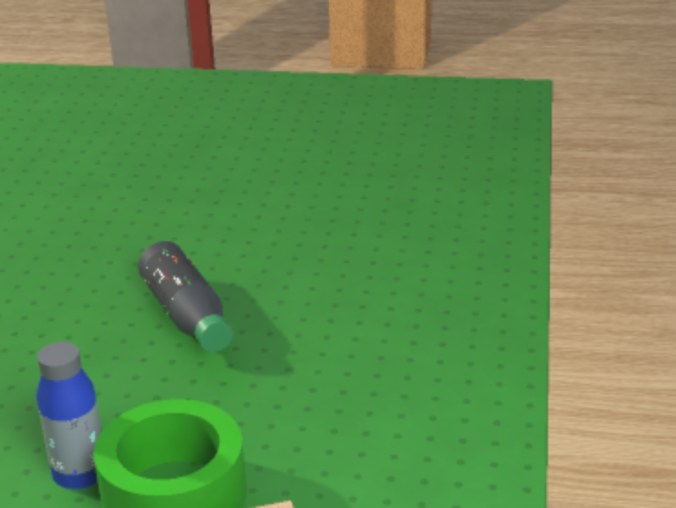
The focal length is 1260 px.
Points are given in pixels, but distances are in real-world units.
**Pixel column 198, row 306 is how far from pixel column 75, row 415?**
approximately 20.0 centimeters

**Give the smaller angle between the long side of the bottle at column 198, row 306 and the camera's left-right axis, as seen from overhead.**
approximately 63 degrees

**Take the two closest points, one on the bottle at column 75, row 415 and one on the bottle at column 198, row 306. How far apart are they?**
approximately 13.9 centimeters

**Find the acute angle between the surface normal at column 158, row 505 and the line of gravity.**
approximately 89 degrees

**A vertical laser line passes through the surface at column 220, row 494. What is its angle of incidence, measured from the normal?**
approximately 90 degrees

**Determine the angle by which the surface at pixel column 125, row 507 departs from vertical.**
approximately 0 degrees

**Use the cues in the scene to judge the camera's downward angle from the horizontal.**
approximately 31 degrees

